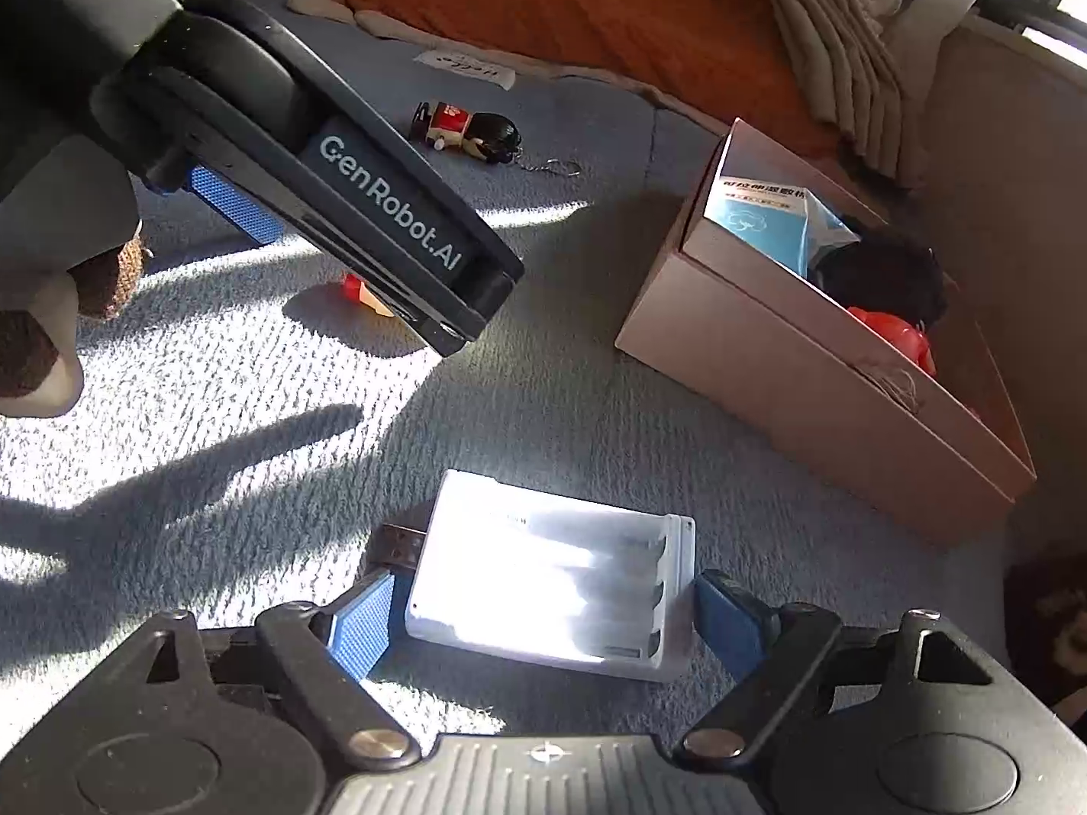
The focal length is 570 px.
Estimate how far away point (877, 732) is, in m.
0.052
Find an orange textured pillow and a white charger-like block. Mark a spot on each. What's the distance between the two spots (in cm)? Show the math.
Orange textured pillow: at (690, 30), depth ~ 51.3 cm
White charger-like block: at (524, 575), depth ~ 13.1 cm
Offset in the image plane ~ 52.6 cm
Depth offset = 51.3 - 13.1 = 38.2 cm
Total distance = sqrt(offset in the image plane**2 + depth offset**2) = sqrt(52.6**2 + 38.2**2) = 65.0 cm
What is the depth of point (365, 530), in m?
0.156
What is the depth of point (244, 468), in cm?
15.2
